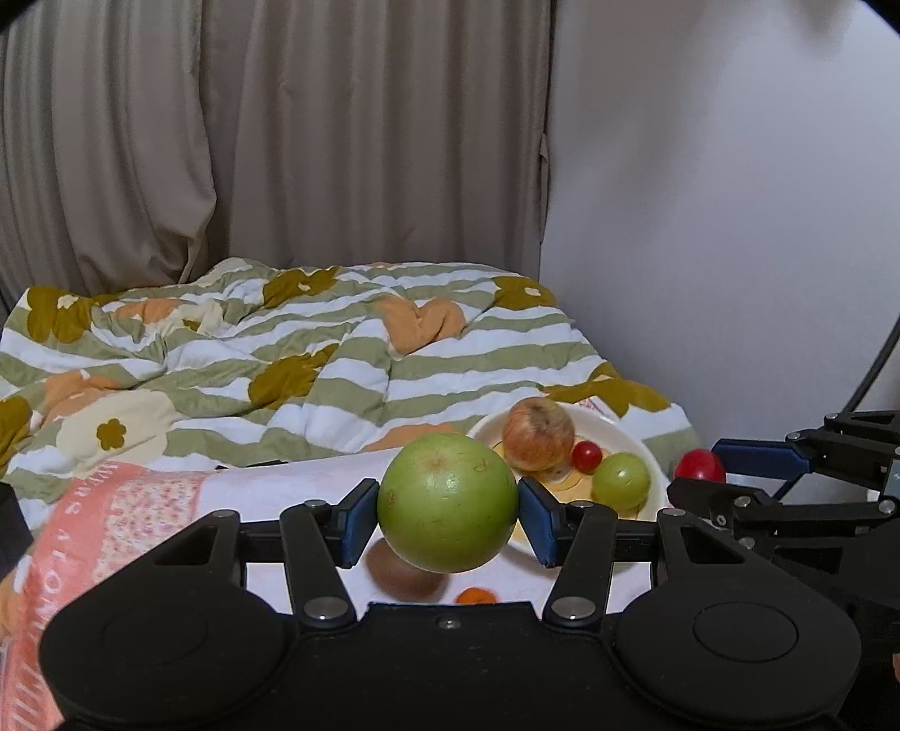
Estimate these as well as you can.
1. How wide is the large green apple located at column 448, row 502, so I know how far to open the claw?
4.9 centimeters
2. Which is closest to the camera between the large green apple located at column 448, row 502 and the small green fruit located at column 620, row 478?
The large green apple
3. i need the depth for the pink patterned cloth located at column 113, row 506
31.7 centimeters
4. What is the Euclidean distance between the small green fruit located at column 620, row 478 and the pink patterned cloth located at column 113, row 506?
50.2 centimeters
